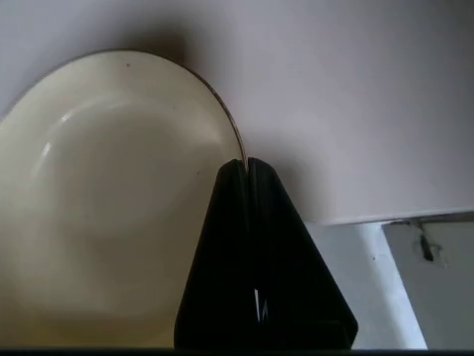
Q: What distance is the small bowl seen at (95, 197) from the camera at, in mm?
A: approx. 178 mm
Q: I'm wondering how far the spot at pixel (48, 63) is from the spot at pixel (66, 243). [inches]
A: approx. 4.7 in
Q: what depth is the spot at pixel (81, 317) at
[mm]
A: approx. 162 mm
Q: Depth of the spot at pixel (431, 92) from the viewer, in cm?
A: approx. 15.9 cm
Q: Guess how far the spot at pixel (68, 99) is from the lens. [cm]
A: approx. 17.4 cm
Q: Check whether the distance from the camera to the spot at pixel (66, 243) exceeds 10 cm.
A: yes
